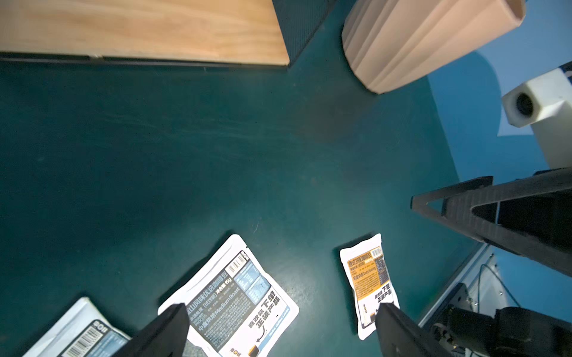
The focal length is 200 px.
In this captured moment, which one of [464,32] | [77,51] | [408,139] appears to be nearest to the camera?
[77,51]

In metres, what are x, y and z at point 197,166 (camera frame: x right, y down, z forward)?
(-0.092, -0.019, 0.215)

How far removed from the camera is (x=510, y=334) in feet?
1.010

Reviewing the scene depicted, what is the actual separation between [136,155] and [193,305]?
146 mm

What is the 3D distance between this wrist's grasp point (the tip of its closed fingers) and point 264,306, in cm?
15.0

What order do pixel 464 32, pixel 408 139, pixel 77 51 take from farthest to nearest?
pixel 408 139 → pixel 464 32 → pixel 77 51

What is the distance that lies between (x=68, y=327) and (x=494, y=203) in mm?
334

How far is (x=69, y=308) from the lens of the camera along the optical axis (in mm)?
157

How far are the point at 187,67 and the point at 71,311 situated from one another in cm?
23.4

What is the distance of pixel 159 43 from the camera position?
202 millimetres

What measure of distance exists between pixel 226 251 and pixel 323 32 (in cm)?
35.3

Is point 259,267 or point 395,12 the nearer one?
point 259,267

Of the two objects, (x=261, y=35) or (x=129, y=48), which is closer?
(x=129, y=48)

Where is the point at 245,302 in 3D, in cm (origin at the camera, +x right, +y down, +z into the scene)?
(-4.0, 11.7, 21.4)

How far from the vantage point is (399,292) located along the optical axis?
34.0 cm

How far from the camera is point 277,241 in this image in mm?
247

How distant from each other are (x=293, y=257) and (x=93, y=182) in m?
0.213

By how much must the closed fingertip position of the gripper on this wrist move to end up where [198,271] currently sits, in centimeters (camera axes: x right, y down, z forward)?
(-8.6, 3.1, 10.7)

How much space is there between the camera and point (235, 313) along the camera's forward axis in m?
0.208

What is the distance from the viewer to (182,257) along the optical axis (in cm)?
19.7

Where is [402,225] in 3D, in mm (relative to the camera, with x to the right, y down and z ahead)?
(219, 70, 367)

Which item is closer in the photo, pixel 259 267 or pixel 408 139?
pixel 259 267

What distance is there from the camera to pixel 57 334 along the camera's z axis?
150 millimetres

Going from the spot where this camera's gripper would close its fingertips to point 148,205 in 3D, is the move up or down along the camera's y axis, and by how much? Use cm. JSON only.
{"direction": "up", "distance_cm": 3.2}

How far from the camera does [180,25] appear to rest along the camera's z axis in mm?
214

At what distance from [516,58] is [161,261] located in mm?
709

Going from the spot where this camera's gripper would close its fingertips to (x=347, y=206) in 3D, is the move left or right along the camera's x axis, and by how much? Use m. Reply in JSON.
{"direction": "right", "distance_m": 0.099}
